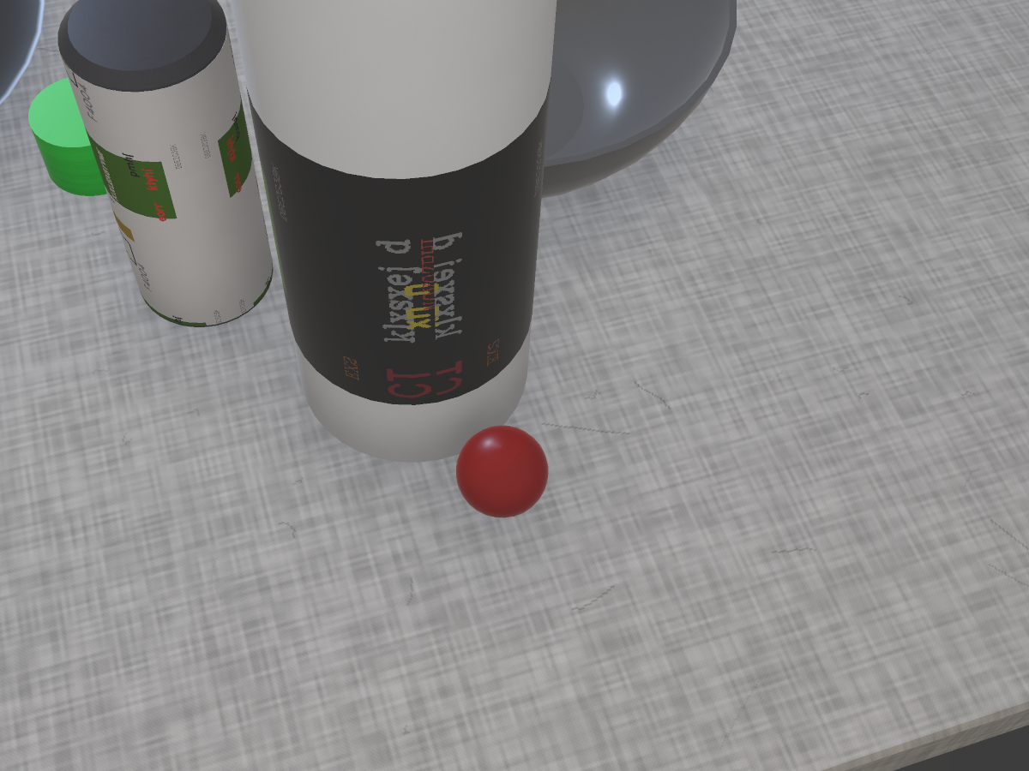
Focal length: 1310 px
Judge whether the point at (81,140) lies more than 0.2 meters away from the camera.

yes

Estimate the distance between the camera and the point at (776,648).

0.451 meters

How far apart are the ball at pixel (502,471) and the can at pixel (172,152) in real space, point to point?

0.152 meters

